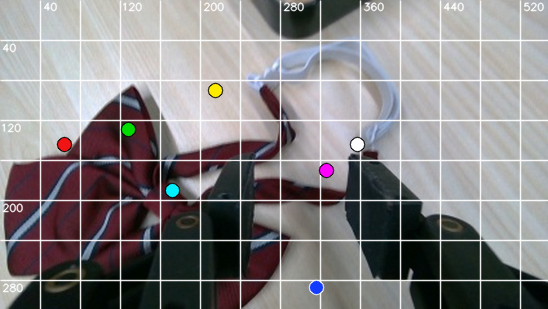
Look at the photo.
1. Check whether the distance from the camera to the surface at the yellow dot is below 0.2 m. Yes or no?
Yes.
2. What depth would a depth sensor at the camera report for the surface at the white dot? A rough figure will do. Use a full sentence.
The depth of the surface at the white dot is 0.15 m.
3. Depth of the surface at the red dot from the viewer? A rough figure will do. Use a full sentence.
Seen from the camera, the surface at the red dot lies at a depth of 0.16 m.
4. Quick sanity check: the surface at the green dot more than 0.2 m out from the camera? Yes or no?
No.
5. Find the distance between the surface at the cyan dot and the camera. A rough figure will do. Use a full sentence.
In this image, the depth of the surface at the cyan dot is roughly 0.14 m.
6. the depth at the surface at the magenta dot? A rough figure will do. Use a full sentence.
The camera sees the surface at the magenta dot at a depth of 0.15 m.
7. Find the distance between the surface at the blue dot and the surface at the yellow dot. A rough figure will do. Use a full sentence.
The direct distance between the surface at the blue dot and the surface at the yellow dot works out to 0.12 m.
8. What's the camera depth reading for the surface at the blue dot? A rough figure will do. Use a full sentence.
Seen from the camera, the surface at the blue dot lies at a depth of 0.14 m.
